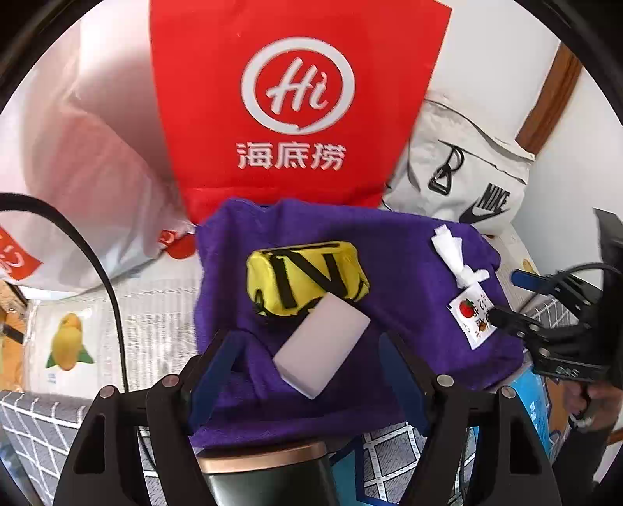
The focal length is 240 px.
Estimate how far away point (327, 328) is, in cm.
12.5
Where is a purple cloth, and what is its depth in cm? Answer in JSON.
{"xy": [412, 283], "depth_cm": 24.8}
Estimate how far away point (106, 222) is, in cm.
14.5
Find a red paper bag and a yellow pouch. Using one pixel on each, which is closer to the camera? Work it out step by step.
Red paper bag: pixel (280, 99), depth ≈ 14.8 cm
Yellow pouch: pixel (288, 280), depth ≈ 20.8 cm
Comparison: 14.8 < 20.8
Answer: red paper bag
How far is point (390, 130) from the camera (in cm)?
18.3
